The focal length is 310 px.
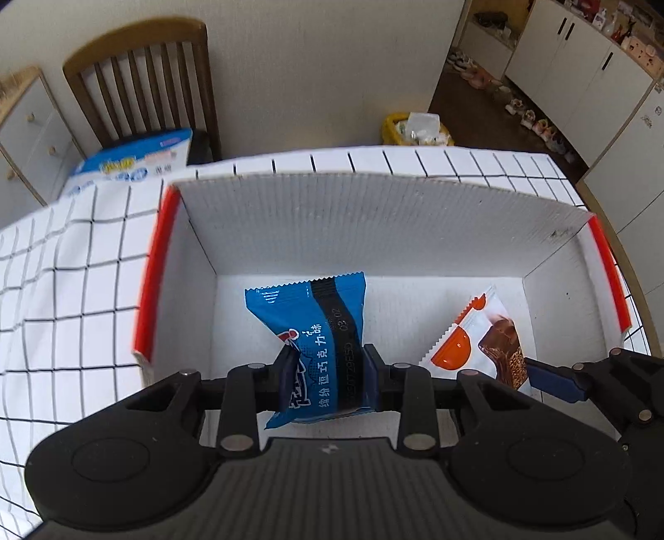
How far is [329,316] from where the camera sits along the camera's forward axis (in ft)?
0.465

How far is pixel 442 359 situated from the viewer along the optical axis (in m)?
0.152

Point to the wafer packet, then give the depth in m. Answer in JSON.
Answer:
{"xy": [481, 336], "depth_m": 0.157}

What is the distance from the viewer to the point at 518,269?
0.770 feet

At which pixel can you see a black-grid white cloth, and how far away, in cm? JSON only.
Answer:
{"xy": [62, 290], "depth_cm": 20.8}

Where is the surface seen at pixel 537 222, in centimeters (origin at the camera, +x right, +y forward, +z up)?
(14.3, 17.5, 3.8)

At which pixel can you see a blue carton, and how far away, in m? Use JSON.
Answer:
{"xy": [137, 162], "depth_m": 0.655}

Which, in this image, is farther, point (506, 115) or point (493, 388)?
point (506, 115)

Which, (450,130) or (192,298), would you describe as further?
(450,130)

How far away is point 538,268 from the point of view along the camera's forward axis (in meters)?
0.228

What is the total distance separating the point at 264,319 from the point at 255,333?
3.30 inches

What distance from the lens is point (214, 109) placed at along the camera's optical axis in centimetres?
70.5

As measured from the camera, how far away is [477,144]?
1496 millimetres

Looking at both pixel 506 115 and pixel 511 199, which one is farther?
pixel 506 115

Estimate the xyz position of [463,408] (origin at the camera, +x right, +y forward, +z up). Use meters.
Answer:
(0.040, 0.079, -0.039)

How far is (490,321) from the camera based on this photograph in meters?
0.161

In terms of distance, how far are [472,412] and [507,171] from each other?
346mm

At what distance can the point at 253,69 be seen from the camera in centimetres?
74.1

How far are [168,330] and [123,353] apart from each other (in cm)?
11.6

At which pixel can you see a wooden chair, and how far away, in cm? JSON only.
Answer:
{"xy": [145, 83], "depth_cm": 62.8}

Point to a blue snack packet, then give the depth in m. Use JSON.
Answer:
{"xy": [316, 332], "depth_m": 0.135}

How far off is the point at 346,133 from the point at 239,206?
1057 mm
